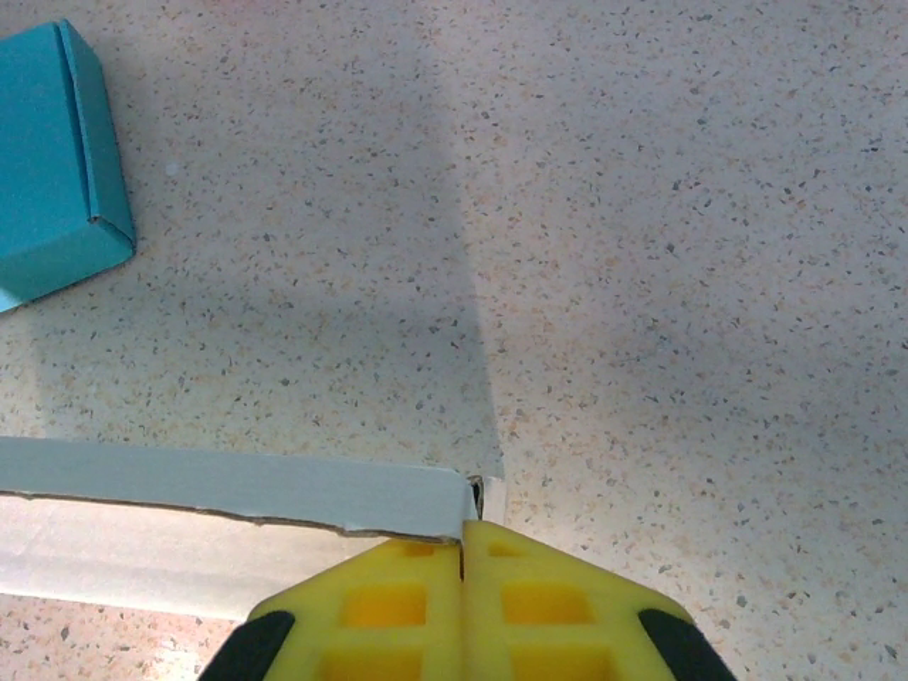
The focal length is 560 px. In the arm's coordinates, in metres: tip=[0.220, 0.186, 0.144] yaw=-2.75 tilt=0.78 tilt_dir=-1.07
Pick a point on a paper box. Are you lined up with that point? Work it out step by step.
Paper box: at (212, 490)
Spot straight below the gripper: (503, 537)
Gap right in the image: about -0.040 m
Gap up in the image: about 0.010 m
Image right, in the arm's axes = (cos(yaw), sin(yaw)) = (cos(-2.75), sin(-2.75)) = (-0.924, -0.382)
Image up, in the arm's axes = (-sin(yaw), cos(yaw)) = (0.382, -0.924)
Move = gap right * image right + gap up * image up = -0.040 * (-0.924, -0.382) + 0.010 * (0.382, -0.924) = (0.041, 0.006) m
Target = tip + move = (0.220, 0.186) + (0.041, 0.006) = (0.261, 0.192) m
Distance to move = sqrt(0.041^2 + 0.006^2) = 0.041 m
Lined up (within 0.02 m)? 0.041 >= 0.02, so no
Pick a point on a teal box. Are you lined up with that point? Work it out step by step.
Teal box: at (58, 158)
Spot straight below the gripper: (503, 537)
Gap right in the image: about -0.204 m
Gap up in the image: about 0.174 m
Image right, in the arm's axes = (cos(yaw), sin(yaw)) = (cos(-2.75), sin(-2.75)) = (-0.924, -0.382)
Image up, in the arm's axes = (-sin(yaw), cos(yaw)) = (0.382, -0.924)
Move = gap right * image right + gap up * image up = -0.204 * (-0.924, -0.382) + 0.174 * (0.382, -0.924) = (0.255, -0.083) m
Target = tip + move = (0.220, 0.186) + (0.255, -0.083) = (0.475, 0.103) m
Distance to move = sqrt(0.255^2 + (-0.083)^2) = 0.268 m
Lined up (within 0.02 m)? 0.268 >= 0.02, so no
